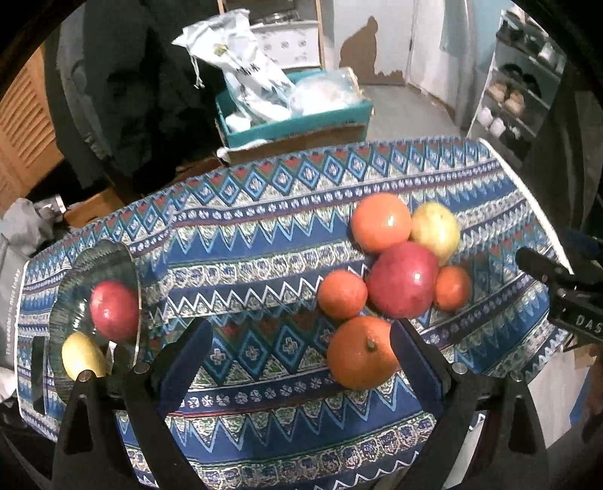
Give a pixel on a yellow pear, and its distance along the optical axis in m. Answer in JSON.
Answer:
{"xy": [436, 231], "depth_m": 0.206}

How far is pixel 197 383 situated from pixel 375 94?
1.726 metres

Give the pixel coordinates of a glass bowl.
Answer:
(77, 266)

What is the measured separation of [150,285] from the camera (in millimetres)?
242

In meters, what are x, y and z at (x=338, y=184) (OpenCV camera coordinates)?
(0.052, -0.095, 0.300)

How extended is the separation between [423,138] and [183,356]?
441mm

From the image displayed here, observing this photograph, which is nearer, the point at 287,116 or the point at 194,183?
the point at 194,183

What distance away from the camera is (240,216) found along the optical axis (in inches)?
10.88

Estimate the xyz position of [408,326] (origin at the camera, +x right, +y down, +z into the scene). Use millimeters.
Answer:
(50, 33, 95)

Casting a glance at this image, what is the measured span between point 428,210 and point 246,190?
0.734 ft

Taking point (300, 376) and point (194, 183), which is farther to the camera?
point (194, 183)

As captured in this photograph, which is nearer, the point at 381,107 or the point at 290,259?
the point at 290,259

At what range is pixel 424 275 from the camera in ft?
0.561

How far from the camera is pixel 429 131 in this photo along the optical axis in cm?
101.4

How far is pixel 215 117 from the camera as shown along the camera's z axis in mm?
501

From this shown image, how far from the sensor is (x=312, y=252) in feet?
0.847

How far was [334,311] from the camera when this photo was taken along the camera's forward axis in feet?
0.644

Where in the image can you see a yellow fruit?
(80, 355)

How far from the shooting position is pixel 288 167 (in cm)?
30.2

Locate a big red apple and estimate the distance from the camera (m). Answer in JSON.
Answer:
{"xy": [403, 279], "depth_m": 0.175}

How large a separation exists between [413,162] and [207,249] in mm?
321
